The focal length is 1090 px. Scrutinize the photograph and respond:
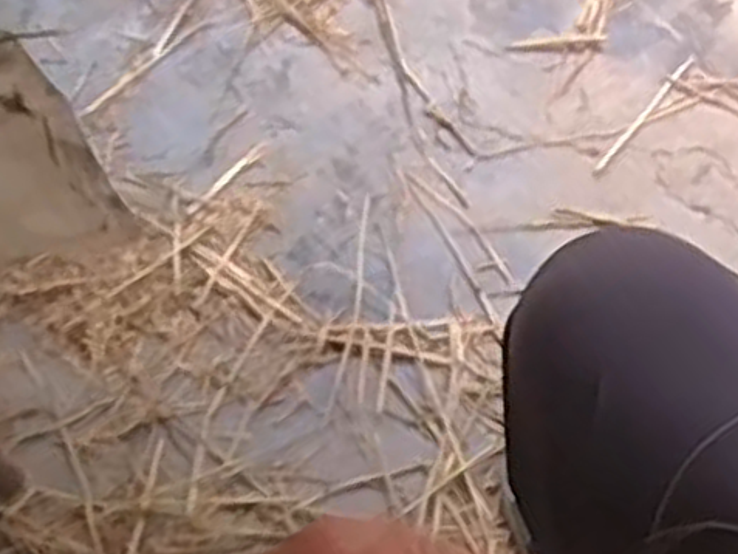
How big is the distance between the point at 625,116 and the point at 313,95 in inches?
13.43

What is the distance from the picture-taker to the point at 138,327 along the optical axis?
41.49 inches

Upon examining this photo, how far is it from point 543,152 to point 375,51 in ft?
0.756

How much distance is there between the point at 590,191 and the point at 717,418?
0.683m

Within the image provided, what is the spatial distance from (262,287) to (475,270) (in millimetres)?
210

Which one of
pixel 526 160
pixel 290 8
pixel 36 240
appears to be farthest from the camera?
pixel 290 8

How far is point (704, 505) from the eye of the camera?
433 mm

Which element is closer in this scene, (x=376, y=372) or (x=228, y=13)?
(x=376, y=372)

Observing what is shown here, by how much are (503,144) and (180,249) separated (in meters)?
0.355

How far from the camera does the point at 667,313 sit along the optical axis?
1.550 ft

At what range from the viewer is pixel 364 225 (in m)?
1.091

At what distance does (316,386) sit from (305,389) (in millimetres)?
10

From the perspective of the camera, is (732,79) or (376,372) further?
(732,79)

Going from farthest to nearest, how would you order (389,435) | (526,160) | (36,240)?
1. (526,160)
2. (389,435)
3. (36,240)

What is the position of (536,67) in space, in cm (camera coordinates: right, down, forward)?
(18.8, -23.6, 121.0)

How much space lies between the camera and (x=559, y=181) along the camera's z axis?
3.669ft

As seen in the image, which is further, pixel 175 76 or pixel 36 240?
pixel 175 76

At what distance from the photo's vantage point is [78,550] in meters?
0.929

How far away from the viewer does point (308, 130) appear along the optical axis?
46.13 inches

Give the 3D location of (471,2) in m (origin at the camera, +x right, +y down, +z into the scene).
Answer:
(0.120, -0.323, 1.267)

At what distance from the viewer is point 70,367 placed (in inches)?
40.79

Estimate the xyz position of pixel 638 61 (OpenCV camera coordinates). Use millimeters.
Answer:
(302, -242, 1200)

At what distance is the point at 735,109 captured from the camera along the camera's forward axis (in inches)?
45.58
